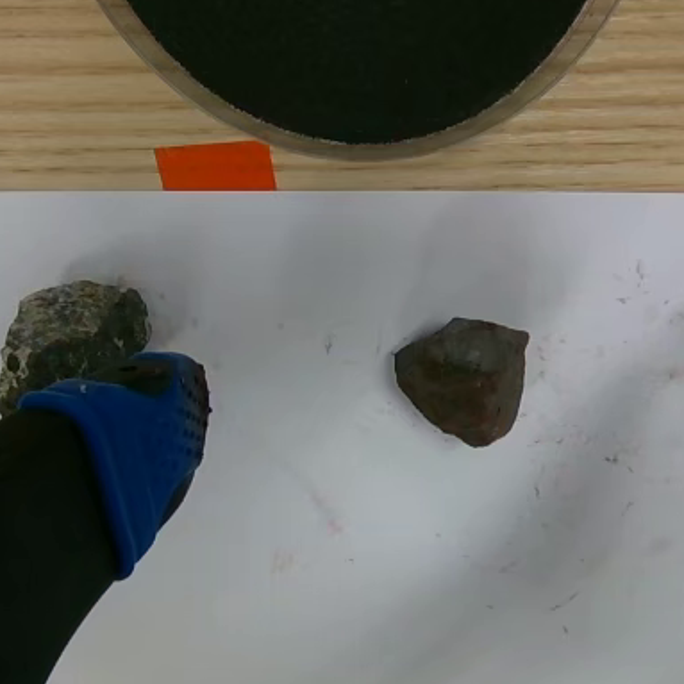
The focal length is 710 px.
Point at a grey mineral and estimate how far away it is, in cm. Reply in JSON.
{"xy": [72, 325], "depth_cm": 11.8}
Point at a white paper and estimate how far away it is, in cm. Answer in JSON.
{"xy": [429, 642], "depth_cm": 17.4}
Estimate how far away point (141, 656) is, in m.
0.17
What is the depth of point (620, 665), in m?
0.18
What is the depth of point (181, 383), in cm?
10.1
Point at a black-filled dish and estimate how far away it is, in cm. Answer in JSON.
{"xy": [358, 33], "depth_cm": 11.4}
